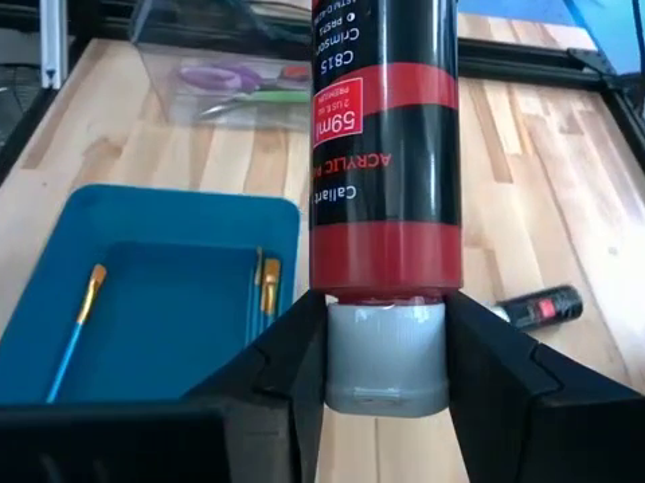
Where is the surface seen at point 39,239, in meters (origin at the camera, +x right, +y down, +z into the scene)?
(-0.257, -0.002, 0.412)

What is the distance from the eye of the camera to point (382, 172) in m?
0.083

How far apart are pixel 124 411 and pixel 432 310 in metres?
0.063

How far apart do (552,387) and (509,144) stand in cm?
54.4

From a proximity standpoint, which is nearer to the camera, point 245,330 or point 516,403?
point 516,403

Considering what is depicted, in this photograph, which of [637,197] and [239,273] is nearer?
[239,273]

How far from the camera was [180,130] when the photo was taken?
19.96 inches

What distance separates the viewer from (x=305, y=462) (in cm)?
7.6

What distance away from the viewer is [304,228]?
0.441 metres

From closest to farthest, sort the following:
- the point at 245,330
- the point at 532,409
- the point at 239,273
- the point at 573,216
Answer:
the point at 532,409 → the point at 245,330 → the point at 239,273 → the point at 573,216

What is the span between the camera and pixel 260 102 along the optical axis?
1.696 feet

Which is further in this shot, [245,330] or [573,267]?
[573,267]

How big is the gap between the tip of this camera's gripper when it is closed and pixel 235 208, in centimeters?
29.0

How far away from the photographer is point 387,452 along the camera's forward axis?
32.7cm

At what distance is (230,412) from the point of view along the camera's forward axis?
0.039m

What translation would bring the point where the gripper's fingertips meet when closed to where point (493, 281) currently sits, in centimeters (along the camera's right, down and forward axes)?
(15.2, 2.1, 31.3)

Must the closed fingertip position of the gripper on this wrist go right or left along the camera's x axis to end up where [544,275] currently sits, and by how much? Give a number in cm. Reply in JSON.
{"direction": "right", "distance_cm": 20.9}

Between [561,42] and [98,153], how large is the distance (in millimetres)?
702

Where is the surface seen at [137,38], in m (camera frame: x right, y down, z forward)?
(-0.182, -0.201, 0.439)

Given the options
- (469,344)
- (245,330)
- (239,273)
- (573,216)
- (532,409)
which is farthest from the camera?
(573,216)

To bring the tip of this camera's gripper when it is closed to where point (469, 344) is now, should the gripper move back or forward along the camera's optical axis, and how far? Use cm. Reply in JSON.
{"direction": "back", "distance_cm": 2.7}

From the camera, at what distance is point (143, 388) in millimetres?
342

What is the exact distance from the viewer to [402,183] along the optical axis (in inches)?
3.27

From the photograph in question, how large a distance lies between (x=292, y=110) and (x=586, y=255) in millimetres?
368

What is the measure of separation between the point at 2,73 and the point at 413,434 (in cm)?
108.9

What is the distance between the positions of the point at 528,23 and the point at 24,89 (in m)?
1.012

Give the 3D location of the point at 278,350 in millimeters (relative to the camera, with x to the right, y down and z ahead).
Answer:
(-7, 18, 73)
